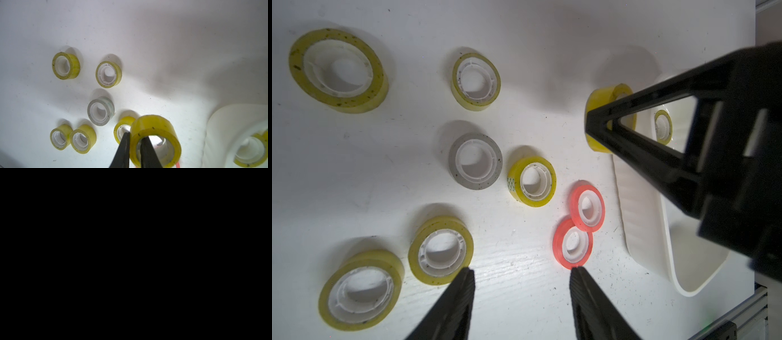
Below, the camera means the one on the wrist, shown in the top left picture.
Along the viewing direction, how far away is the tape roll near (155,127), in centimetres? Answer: 7.4
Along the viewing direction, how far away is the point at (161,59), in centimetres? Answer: 15.0
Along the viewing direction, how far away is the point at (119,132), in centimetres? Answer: 16.7
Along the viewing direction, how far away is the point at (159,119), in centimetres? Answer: 8.3
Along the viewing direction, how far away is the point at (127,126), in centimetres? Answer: 17.4
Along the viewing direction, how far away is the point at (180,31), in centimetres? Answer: 14.1
